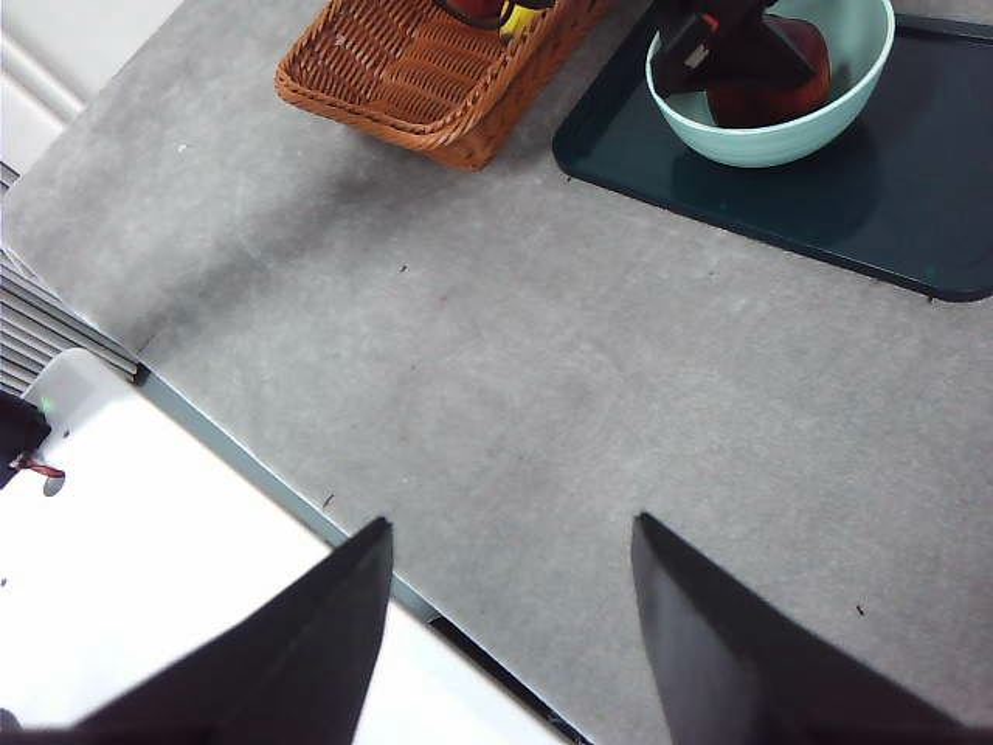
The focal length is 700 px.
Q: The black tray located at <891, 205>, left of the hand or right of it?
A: right
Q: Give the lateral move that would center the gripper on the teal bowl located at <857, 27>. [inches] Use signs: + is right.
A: 7
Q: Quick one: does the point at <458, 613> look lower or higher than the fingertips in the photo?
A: lower
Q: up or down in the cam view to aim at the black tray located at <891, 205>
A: up
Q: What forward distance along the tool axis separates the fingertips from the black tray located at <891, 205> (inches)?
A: 10
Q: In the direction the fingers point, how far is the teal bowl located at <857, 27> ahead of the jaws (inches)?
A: 12
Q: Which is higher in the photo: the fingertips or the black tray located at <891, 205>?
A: the black tray located at <891, 205>
